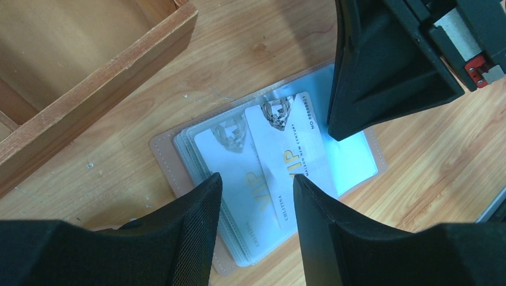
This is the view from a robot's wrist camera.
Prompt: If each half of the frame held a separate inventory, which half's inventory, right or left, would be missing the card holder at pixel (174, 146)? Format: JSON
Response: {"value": "right"}

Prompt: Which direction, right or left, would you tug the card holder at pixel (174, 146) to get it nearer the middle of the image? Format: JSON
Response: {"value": "right"}

